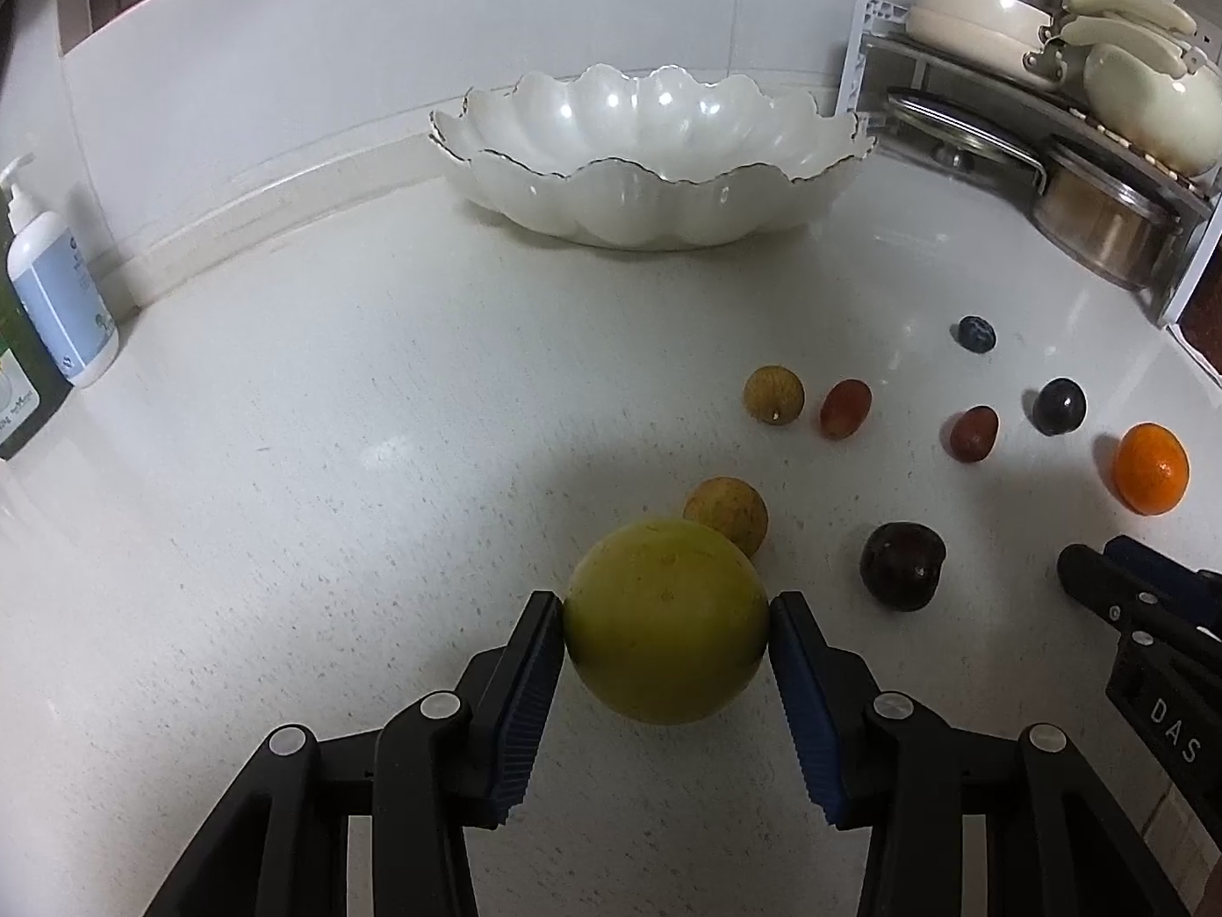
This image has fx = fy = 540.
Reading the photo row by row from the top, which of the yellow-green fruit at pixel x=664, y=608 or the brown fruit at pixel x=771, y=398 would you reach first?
The brown fruit

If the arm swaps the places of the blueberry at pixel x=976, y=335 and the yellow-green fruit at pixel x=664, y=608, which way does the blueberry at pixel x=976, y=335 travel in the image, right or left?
Left

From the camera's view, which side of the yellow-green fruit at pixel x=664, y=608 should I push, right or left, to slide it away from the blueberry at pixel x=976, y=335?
Right

